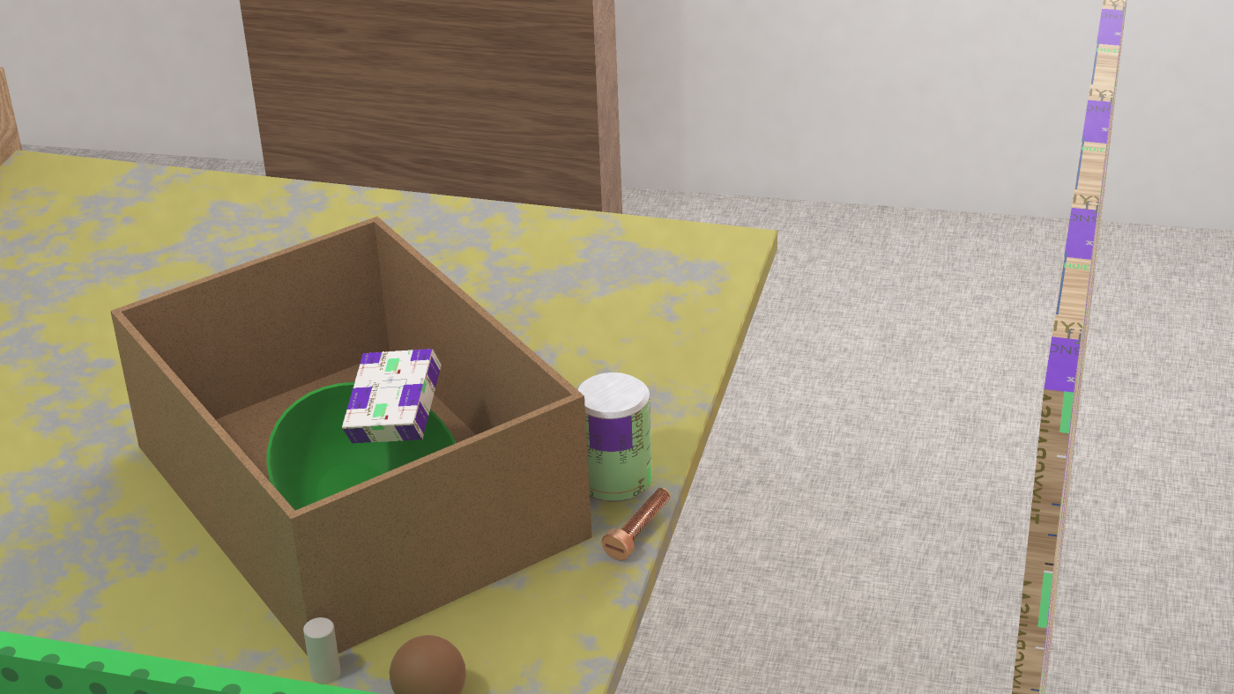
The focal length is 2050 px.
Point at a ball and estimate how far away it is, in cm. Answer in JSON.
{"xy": [427, 667], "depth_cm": 175.4}
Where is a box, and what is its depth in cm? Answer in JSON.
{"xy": [391, 396], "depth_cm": 195.6}
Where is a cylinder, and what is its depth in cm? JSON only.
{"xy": [322, 650], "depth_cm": 180.4}
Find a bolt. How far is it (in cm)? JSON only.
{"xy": [625, 536], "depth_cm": 193.7}
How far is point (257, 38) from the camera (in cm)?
378.0
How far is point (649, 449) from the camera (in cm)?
201.4
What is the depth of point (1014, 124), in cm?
412.6
